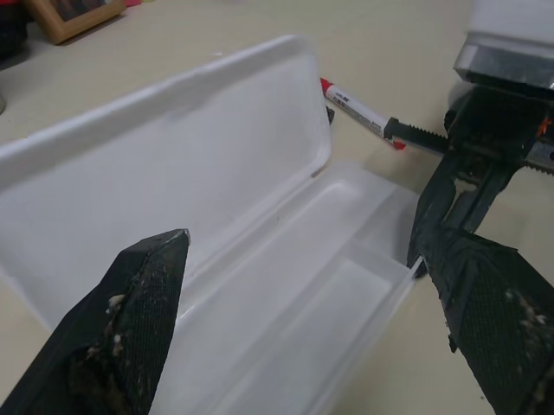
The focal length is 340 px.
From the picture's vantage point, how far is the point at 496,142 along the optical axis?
0.169 m

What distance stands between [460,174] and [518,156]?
3.2 cm

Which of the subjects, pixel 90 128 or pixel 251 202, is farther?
pixel 251 202

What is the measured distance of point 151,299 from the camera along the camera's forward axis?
0.238 ft

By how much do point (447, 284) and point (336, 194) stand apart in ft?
0.628

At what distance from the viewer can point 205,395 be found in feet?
0.595

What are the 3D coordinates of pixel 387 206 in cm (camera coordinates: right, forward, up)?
(8.4, 26.6, 0.1)

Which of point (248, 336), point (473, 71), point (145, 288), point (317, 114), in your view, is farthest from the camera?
point (317, 114)

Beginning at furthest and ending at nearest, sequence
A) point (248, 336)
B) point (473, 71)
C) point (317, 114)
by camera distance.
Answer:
point (317, 114) → point (248, 336) → point (473, 71)

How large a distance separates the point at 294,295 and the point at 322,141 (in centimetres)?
13.1

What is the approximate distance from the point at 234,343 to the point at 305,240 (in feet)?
0.281

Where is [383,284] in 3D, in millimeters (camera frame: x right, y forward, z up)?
(68, 222, -50)

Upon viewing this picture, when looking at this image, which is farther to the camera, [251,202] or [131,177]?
[251,202]

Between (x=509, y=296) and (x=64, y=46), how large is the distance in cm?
65.2

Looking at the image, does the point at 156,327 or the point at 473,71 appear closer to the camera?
the point at 156,327

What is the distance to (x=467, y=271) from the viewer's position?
0.079 meters

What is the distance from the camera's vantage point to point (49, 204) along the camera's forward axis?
152mm

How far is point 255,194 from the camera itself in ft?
0.812

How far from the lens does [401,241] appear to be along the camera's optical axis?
24.1 cm

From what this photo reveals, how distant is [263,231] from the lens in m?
0.252

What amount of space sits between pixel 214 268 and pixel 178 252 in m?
0.140

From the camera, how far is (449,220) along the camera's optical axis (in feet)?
0.631

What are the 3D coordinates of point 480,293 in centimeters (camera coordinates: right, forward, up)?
(4.4, 7.4, -1.9)
